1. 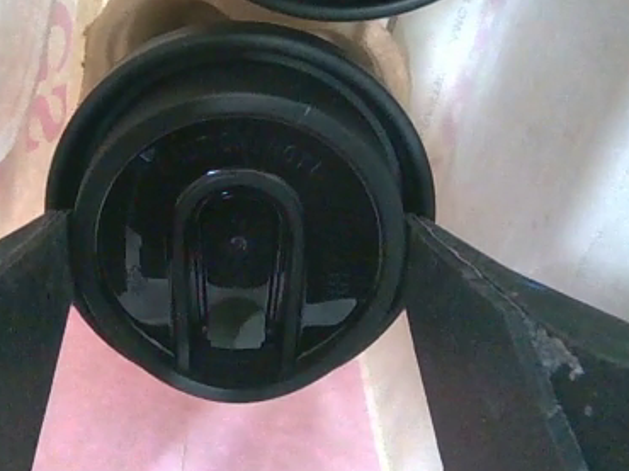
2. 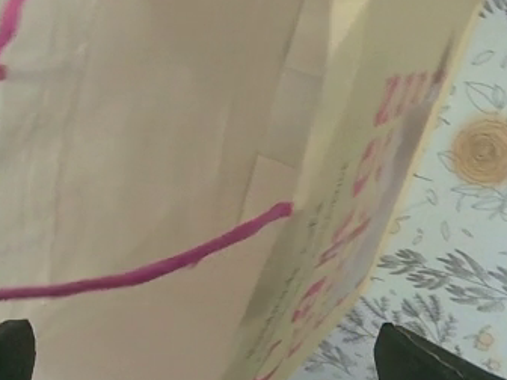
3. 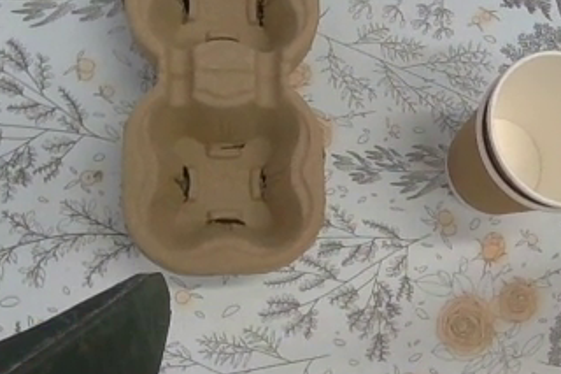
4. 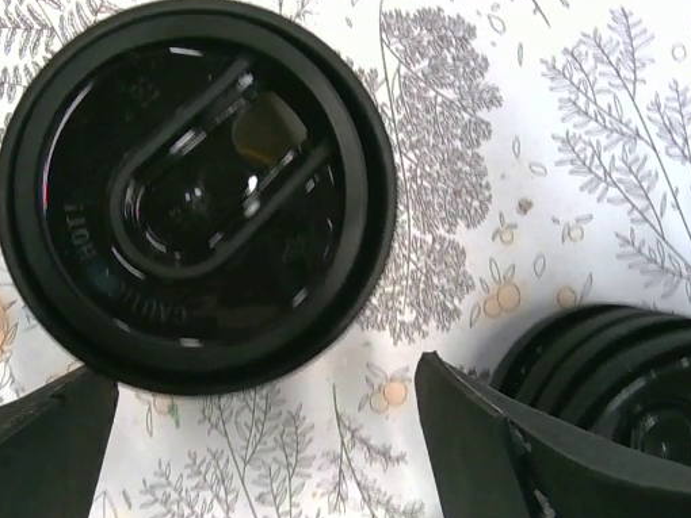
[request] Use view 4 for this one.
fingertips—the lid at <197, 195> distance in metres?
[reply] 0.057 m
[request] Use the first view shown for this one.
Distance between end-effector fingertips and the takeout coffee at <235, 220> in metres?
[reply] 0.006 m
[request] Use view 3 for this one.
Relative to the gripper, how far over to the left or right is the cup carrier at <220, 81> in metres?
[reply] 0.083 m left
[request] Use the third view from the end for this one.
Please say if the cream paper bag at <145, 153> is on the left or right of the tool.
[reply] left
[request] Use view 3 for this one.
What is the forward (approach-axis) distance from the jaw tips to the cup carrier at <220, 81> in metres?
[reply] 0.208 m
